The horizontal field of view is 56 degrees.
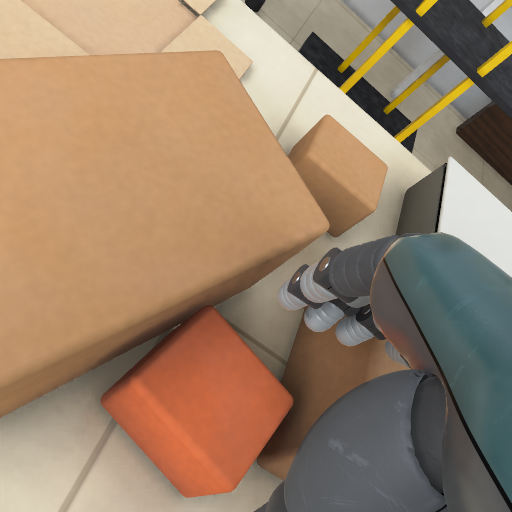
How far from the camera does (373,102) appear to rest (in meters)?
2.023

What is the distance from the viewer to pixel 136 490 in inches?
9.37

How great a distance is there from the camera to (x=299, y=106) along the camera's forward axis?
0.458 metres

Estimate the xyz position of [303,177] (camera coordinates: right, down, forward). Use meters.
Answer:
(0.036, -0.059, 0.366)

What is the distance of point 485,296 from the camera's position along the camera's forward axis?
0.101 m

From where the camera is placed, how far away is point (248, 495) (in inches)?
10.54

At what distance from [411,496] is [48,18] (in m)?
0.364

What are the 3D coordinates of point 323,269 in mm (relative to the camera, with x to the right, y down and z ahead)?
(25, 5, 182)

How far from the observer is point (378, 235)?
437 mm

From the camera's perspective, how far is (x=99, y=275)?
7.04 inches

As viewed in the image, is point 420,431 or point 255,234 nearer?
point 420,431

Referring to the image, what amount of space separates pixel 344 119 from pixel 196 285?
34.7 cm

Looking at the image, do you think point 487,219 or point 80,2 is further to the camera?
point 487,219

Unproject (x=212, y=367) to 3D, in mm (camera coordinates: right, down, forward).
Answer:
(-21, 54, 233)

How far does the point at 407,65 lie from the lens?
2.621m

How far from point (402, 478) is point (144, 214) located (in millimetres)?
146

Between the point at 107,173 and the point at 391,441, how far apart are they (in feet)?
0.511

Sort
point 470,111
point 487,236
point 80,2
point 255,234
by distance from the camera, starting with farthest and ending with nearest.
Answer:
1. point 470,111
2. point 487,236
3. point 80,2
4. point 255,234

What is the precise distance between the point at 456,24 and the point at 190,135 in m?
1.607

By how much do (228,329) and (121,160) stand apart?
98mm

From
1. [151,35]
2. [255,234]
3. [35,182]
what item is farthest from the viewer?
[151,35]

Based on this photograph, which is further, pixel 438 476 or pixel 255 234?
pixel 255 234

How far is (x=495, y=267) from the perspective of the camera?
0.116 metres
